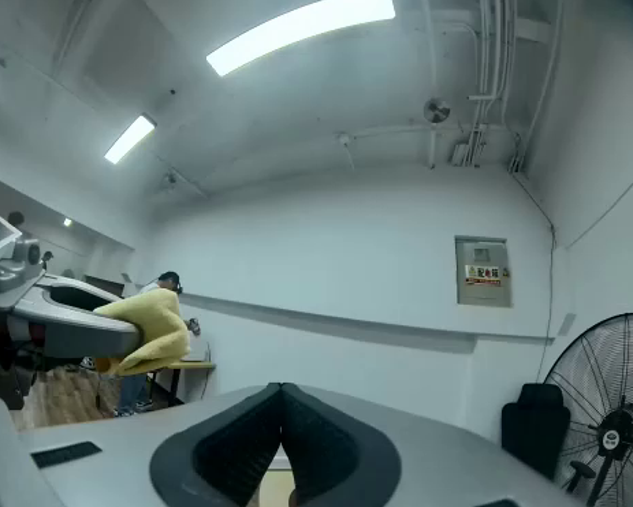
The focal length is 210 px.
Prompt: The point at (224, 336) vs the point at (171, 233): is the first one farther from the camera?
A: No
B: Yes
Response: A: No

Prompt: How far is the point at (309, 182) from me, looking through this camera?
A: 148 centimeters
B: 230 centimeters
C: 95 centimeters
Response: B: 230 centimeters

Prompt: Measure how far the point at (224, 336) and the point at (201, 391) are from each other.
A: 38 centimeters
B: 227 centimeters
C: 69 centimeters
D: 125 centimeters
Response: C: 69 centimeters

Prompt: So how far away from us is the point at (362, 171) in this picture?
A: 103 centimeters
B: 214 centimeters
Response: B: 214 centimeters

